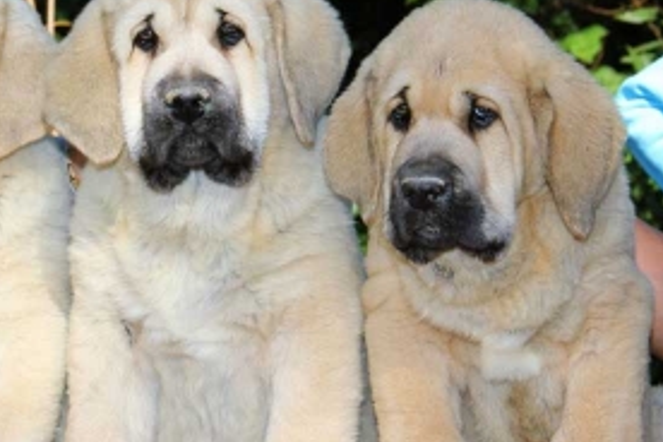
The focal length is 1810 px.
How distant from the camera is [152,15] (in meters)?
4.23

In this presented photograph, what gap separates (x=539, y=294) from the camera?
391cm

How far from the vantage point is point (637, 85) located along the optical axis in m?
5.45

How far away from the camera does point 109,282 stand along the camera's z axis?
4019 mm

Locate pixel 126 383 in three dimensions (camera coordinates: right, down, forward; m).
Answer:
(-0.46, 0.36, 4.00)

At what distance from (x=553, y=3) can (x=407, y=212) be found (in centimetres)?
355

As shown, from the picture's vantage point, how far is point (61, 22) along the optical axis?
304 inches

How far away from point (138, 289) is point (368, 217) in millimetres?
545

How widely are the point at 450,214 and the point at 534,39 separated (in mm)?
554

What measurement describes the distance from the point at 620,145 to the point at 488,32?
1.30 ft

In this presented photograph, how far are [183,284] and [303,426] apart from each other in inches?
17.8

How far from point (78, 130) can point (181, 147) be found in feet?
0.80

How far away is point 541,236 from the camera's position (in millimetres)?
3997

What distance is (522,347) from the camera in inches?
154

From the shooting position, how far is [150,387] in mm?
4062

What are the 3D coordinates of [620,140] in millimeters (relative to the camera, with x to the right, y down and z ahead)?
(632, -176, 4021)

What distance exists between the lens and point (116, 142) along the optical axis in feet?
13.5

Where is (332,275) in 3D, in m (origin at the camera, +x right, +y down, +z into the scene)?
(0.00, 0.12, 4.02)
